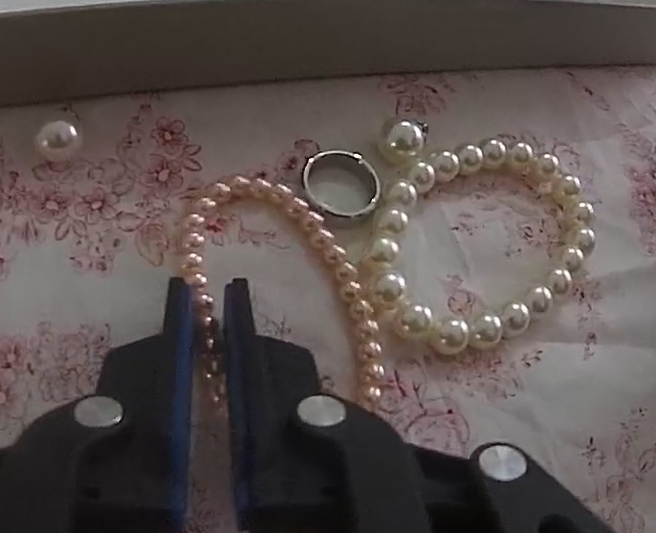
**Tell me which of pixel 76,39 and pixel 576,219 is more distant from the lens.
(A) pixel 76,39
(B) pixel 576,219**
(B)

**What distance separates pixel 572,157 from the camera?
(A) 99 millimeters
(B) 54 millimeters
(C) 182 millimeters
(D) 30 millimeters**
(C)

**Straight-line distance, pixel 162,174 to pixel 572,157?
(A) 84 millimeters
(B) 203 millimeters
(C) 54 millimeters
(D) 131 millimeters**
(D)

**how far between pixel 576,219 and pixel 76,39
(A) 76 millimeters
(B) 146 millimeters**
(B)

